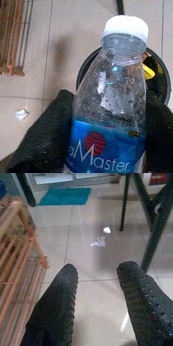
What distance separates the round black rubbish bin at <158, 77> from the camera?
Answer: Approximately 38.0 cm.
is pixel <5, 62> more distant from the lens than pixel <92, 16>
True or false?
Answer: True.
Depth check: which is nearer the camera, pixel <161, 35> or pixel <34, 25>?
Answer: That's pixel <161, 35>.
the camera and pixel <53, 38> less than 50 cm apart? True or false?
Answer: False.
